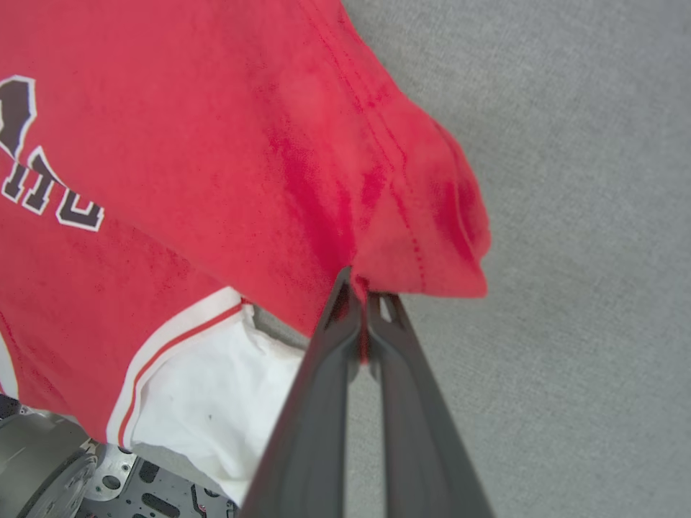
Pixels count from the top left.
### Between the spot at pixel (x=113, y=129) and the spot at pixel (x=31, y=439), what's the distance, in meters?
The distance from the spot at pixel (x=113, y=129) to the spot at pixel (x=31, y=439) is 0.433 meters.

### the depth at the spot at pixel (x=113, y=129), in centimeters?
From the lens, the spot at pixel (x=113, y=129) is about 16.2 centimeters away.

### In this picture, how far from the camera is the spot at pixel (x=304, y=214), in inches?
The spot at pixel (x=304, y=214) has a depth from the camera of 6.3 inches.

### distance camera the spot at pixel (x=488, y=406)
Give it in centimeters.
The spot at pixel (x=488, y=406) appears at a camera distance of 20.0 centimeters.

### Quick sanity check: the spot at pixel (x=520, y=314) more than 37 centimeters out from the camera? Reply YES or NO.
NO

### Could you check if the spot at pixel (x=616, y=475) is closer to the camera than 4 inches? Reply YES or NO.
NO

